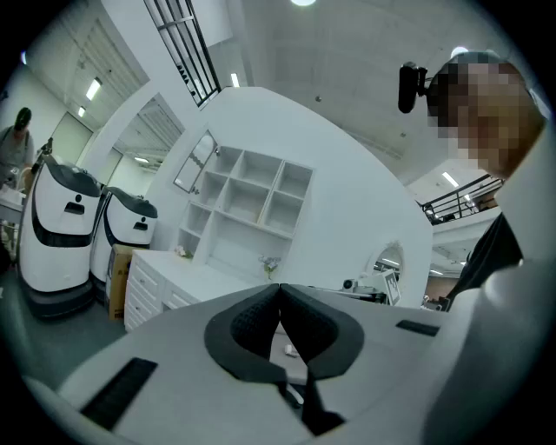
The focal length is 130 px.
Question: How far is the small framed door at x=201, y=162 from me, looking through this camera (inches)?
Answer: 41.1 inches.

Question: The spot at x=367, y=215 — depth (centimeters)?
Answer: 123.4 centimeters.

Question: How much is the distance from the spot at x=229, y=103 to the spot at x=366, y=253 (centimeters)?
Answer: 295.6 centimeters.

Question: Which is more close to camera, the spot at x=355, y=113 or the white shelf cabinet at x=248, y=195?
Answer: The white shelf cabinet at x=248, y=195.

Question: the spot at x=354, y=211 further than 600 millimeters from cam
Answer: Yes.

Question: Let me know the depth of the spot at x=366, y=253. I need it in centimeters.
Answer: 116.0 centimeters.

